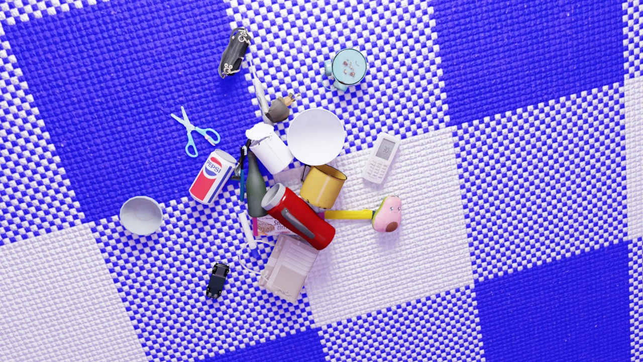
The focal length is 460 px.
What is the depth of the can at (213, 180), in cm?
117.8
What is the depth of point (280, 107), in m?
1.12
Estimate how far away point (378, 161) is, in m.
1.23
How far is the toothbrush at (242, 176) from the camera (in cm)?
119.4
